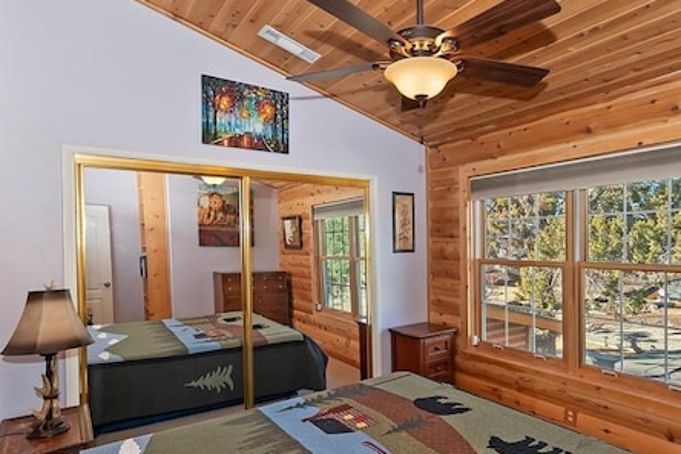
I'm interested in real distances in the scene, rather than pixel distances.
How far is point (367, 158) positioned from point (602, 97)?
191 cm

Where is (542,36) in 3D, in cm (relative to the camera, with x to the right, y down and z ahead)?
(112, -106, 240)

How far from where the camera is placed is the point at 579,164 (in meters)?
2.98

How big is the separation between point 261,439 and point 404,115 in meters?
2.88

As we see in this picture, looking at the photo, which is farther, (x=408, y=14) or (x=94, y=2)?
(x=94, y=2)

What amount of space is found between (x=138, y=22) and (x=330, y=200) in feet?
5.86

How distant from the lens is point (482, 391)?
3.71m

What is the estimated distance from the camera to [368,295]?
403 cm

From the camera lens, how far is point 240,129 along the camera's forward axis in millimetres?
3447

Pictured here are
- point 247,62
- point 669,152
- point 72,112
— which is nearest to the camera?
point 669,152

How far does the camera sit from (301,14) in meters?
2.82

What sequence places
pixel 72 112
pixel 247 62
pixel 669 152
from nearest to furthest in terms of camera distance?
pixel 669 152 → pixel 72 112 → pixel 247 62

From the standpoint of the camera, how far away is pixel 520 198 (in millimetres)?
3497

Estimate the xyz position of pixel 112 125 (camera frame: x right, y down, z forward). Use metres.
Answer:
(-1.40, -0.63, 3.05)

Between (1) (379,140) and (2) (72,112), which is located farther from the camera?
(1) (379,140)

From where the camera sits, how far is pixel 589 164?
2905 millimetres

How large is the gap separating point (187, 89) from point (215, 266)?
1239 millimetres

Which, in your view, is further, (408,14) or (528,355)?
(528,355)

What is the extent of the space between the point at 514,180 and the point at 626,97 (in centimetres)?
100

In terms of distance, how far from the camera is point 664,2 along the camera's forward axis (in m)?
1.96

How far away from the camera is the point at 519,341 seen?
3.51m

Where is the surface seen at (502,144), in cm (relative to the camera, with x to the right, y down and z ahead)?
(133, -67, 355)

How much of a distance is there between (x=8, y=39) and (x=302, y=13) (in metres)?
1.62
